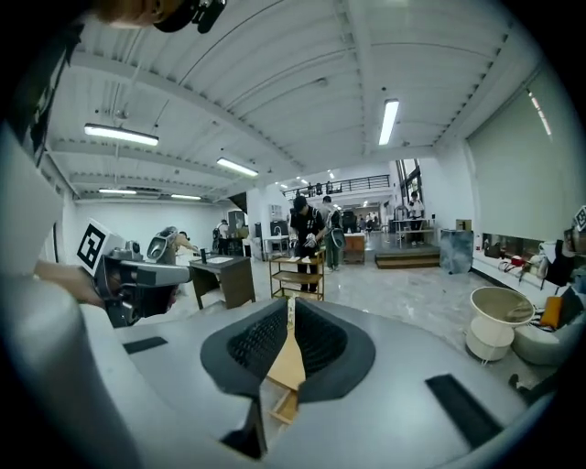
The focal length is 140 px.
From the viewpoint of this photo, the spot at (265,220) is 4.7 meters away.
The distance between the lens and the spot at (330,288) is 2.3 meters.
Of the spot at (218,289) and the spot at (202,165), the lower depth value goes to the spot at (218,289).
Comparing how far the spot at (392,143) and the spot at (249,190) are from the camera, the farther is the spot at (249,190).
